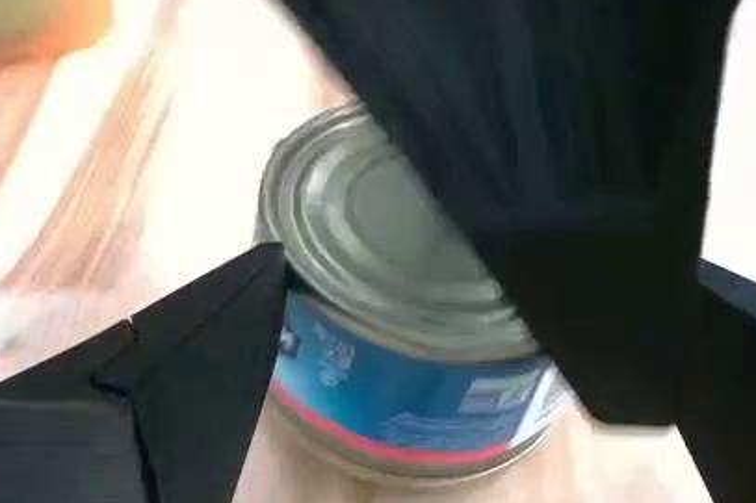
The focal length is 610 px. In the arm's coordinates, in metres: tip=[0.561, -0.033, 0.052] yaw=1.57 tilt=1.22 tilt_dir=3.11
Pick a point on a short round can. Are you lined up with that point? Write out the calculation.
Short round can: at (400, 307)
Spot straight below the gripper: (471, 272)
Offset right in the image ~ -0.013 m
Offset up in the image ~ -0.009 m
Image right, in the arm's axes = (cos(yaw), sin(yaw)) = (cos(1.57), sin(1.57)) = (0.001, 1.000)
Image up, in the arm's axes = (-sin(yaw), cos(yaw)) = (-1.000, 0.001)
Move = offset right * image right + offset up * image up = -0.013 * (0.001, 1.000) + (-0.009) * (-1.000, 0.001) = (0.009, -0.013) m
Target = tip + move = (0.561, -0.033) + (0.009, -0.013) = (0.570, -0.046) m
Distance to move = sqrt(0.009**2 + (-0.013)**2) = 0.016 m
Lined up (within 0.02 m)? 0.016 < 0.02, so yes
